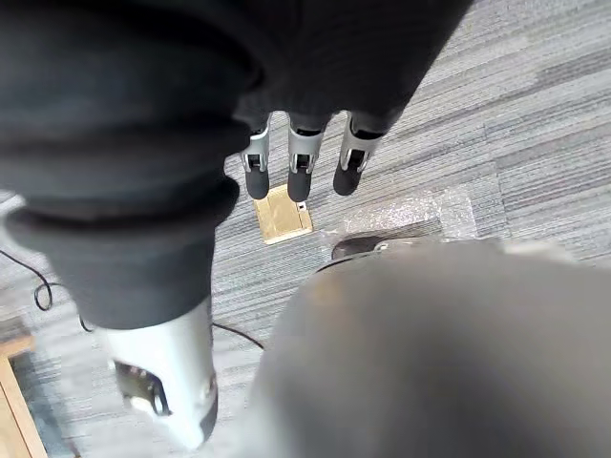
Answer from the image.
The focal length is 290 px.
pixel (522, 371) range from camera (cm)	10.7
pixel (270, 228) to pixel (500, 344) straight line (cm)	52.6
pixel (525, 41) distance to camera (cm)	48.7
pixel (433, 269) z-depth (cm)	15.2
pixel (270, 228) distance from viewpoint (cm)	61.7
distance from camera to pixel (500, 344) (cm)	11.5
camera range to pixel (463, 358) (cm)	11.4
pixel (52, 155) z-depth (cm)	3.9
